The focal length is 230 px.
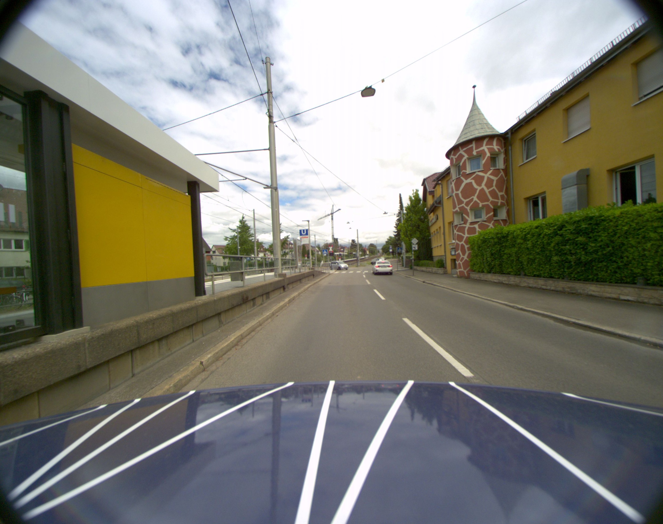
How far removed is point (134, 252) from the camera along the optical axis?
324 cm

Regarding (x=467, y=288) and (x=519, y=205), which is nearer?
(x=467, y=288)

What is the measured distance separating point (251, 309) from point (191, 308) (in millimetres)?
2439

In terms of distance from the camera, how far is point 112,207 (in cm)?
297

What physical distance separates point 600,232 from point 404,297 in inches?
248

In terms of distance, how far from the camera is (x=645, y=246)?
18.9ft

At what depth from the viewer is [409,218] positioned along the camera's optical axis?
27.3m

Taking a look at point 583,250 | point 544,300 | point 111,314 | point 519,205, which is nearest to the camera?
point 111,314

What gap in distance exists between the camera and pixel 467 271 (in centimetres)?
1414

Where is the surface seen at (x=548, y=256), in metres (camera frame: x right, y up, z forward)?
(7.79, 0.30, 8.40)

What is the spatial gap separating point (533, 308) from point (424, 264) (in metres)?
18.2

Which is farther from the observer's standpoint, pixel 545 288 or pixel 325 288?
pixel 325 288

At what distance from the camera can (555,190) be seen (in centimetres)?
1077

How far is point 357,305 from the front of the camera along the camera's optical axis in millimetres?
8806

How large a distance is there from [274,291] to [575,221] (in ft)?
34.0

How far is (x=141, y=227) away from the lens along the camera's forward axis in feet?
11.1

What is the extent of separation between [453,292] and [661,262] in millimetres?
5992

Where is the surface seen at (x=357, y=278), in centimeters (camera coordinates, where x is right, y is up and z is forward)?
(221, -125, 2056)

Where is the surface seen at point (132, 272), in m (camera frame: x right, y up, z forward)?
(-2.76, -0.10, 3.20)

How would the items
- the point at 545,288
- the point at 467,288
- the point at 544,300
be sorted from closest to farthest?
the point at 544,300 → the point at 545,288 → the point at 467,288

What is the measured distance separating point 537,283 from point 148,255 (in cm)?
1217

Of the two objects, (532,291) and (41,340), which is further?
(532,291)

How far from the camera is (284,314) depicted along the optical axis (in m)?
7.48
